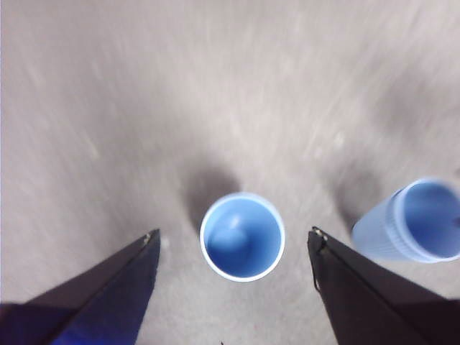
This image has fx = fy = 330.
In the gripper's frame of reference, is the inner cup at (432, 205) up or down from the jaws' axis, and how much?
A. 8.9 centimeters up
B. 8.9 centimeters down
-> B
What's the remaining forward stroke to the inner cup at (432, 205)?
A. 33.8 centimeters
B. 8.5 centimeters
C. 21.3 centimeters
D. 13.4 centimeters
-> C
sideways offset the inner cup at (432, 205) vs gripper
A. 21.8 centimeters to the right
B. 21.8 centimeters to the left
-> A
